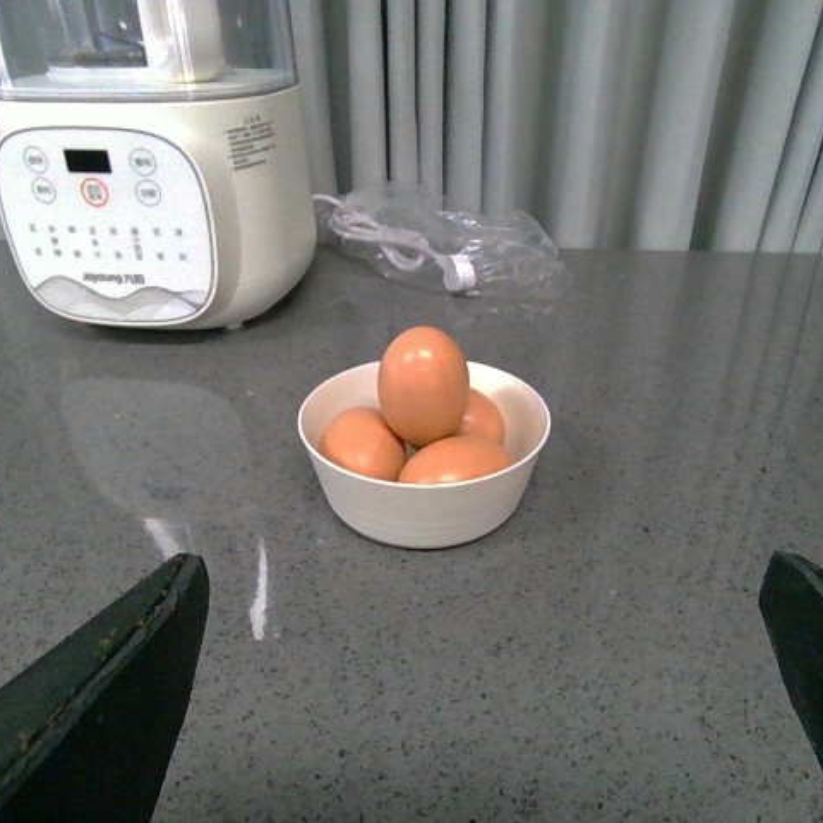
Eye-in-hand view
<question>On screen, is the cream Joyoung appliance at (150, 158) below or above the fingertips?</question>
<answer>In the photo, the cream Joyoung appliance at (150, 158) is above the fingertips.</answer>
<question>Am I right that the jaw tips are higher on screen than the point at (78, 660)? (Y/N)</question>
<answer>Y.</answer>
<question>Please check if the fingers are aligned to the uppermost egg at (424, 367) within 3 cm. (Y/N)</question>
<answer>N</answer>
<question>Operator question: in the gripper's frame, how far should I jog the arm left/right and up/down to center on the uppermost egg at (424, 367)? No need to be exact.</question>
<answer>Aligning the claw with the uppermost egg at (424, 367) in the gripper frame takes 1 cm to the left and 6 cm down.</answer>
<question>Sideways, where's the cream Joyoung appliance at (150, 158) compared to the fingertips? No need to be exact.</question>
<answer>Laterally, the cream Joyoung appliance at (150, 158) lies away from the gripper tips by 18 cm to the left.</answer>
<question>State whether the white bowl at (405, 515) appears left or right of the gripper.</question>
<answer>The white bowl at (405, 515) lies to the gripper's left.</answer>
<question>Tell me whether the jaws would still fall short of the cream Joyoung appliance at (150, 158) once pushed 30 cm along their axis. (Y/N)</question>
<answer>Y</answer>
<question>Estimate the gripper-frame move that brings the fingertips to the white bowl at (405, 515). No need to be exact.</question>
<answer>Using the gripper's own axes, the move from the fingertips to the white bowl at (405, 515) is 1 cm to the left, 11 cm down and 16 cm forward.</answer>
